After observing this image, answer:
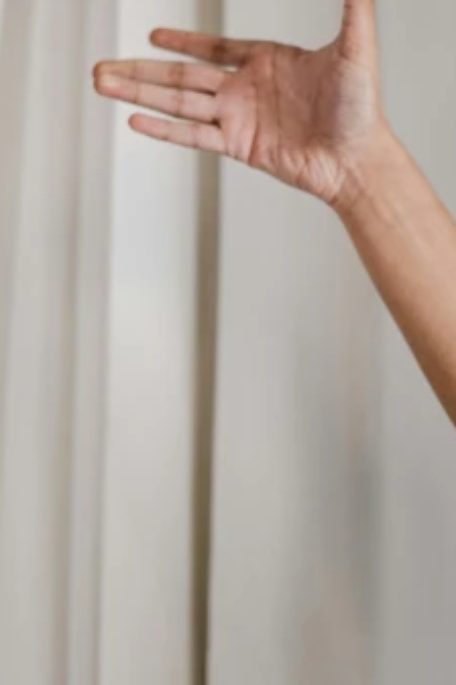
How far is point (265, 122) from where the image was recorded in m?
0.85

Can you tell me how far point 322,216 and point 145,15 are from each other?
22 centimetres

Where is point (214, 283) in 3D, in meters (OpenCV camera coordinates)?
(-0.01, -0.05, 1.05)

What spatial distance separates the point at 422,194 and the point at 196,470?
0.35 m

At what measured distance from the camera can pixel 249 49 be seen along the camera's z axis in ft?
2.86

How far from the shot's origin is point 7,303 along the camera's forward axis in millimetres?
1087

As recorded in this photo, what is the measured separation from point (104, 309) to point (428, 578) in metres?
0.31

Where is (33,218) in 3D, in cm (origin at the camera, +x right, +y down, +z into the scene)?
(-16, -10, 106)

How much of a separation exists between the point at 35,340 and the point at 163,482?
0.52 ft

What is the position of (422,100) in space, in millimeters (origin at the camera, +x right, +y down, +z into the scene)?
(145, -180, 949)

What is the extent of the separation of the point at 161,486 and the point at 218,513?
0.05 metres

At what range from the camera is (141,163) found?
3.26 feet

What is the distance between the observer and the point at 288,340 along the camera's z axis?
97 cm

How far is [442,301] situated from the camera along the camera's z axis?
782 mm

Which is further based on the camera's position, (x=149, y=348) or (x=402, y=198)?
(x=149, y=348)

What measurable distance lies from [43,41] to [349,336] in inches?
14.2

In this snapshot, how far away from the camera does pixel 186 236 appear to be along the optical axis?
1000 millimetres

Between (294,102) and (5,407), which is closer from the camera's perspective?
(294,102)

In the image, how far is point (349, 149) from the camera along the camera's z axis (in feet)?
2.64

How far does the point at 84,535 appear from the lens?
0.99 m
